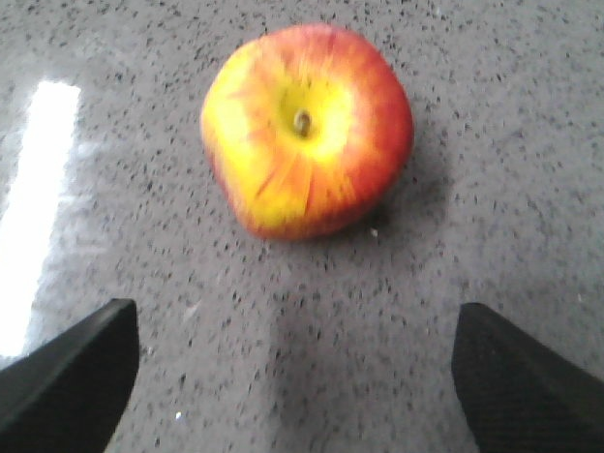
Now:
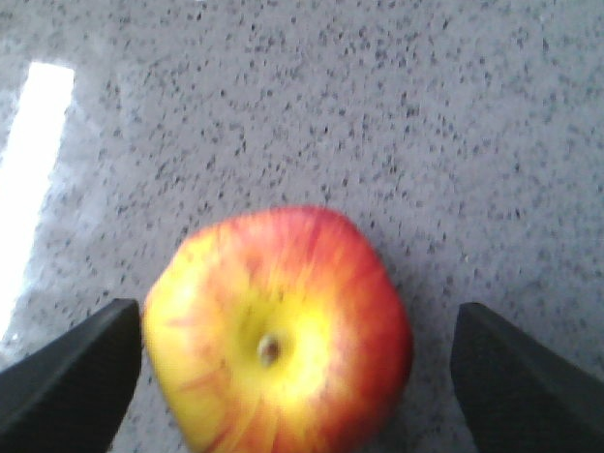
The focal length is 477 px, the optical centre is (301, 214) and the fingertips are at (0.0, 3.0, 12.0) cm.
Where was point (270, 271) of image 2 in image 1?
[300, 61]
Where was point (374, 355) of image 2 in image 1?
[383, 119]
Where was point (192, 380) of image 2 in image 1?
[247, 134]
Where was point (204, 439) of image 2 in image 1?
[258, 179]
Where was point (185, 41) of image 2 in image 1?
out of view
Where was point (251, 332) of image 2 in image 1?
[288, 111]
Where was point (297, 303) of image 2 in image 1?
[322, 88]
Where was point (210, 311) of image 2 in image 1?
[257, 86]
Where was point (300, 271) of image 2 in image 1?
[323, 61]
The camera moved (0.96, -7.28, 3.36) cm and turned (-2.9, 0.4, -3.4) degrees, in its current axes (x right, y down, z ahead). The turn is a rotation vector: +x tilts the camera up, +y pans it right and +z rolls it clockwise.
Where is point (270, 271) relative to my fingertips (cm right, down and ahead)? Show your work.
Match in image 1: (300, 61)
Lens distortion: small
Without the rotation = (300, 61) rotated by (2.9, -0.4, 3.4) degrees = (307, 34)
Disparity in y = 34 − 271 = -237 px
Pixels from centre = 34 − 214 = -180 px
Depth = (focal length × move down − pixels from centre × move ahead) ÷ disparity = (477 × (-7.28) − (-180) × 3.36) ÷ (-237) = (-3472.56 − (-604.8)) ÷ (-237) = -2867.76 ÷ (-237) = 12.1 cm
Right of the camera = (x − centre x) × depth ÷ focal length = (270 − 301) × 12.1 ÷ 477 = -0.8 cm
Down from the camera = (y − centre y) × depth ÷ focal length = (271 − 214) × 12.1 ÷ 477 = 1.4 cm
From the fingertips = (right, down, depth) − fingertips = (-0.8, 1.4, 12.1) − (0.0, 3.0, 12.0) = (-0.8, -1.6, 0.1) cm
Would closing now pinch that exact spot? maybe
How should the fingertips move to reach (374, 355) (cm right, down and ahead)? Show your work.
Match in image 1: (383, 119)
Lens distortion: small
Without the rotation = (383, 119) rotated by (2.9, -0.4, 3.4) degrees = (387, 99)
Disparity in y = 99 − 355 = -256 px
Pixels from centre = 99 − 214 = -115 px
Depth = (focal length × move down − pixels from centre × move ahead) ÷ disparity = (477 × (-7.28) − (-115) × 3.36) ÷ (-256) = (-3472.56 − (-386.4)) ÷ (-256) = -3086.16 ÷ (-256) = 12.1 cm
Right of the camera = (x − centre x) × depth ÷ focal length = (374 − 301) × 12.1 ÷ 477 = 1.9 cm
Down from the camera = (y − centre y) × depth ÷ focal length = (355 − 214) × 12.1 ÷ 477 = 3.6 cm
From the fingertips = (right, down, depth) − fingertips = (1.9, 3.6, 12.1) − (0.0, 3.0, 12.0) = (1.9, 0.6, 0.1) cm
Would closing now pinch that exact spot? yes
